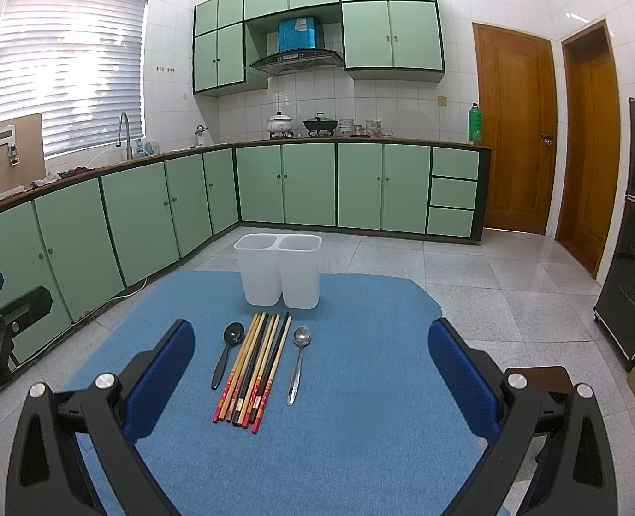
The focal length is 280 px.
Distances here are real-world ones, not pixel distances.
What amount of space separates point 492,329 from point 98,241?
2055mm

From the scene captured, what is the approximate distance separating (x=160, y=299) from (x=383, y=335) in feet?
1.493

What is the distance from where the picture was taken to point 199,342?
0.426 meters

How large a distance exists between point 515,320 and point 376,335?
3.861 feet

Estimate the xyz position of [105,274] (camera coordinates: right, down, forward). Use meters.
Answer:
(-1.184, 0.110, 1.262)

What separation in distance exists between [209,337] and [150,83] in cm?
242.0

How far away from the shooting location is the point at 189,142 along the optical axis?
239.0 cm

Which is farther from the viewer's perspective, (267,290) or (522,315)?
(522,315)

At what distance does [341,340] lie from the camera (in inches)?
17.26

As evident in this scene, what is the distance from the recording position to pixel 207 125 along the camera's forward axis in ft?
8.478

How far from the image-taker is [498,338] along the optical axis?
1.064 meters

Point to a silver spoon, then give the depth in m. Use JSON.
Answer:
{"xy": [297, 364], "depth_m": 0.390}

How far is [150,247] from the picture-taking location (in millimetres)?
1562

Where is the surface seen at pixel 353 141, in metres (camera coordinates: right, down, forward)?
(0.276, -0.866, 1.984)

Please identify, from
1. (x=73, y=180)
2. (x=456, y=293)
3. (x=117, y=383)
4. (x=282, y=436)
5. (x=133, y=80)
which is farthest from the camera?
(x=133, y=80)

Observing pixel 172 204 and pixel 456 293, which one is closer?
pixel 456 293

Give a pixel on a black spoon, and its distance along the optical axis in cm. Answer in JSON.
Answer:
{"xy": [226, 354], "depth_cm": 39.7}

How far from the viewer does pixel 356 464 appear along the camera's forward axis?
24.3 cm

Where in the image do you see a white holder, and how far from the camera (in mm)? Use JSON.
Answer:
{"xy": [278, 269], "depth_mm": 500}

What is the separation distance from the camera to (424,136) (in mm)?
2251
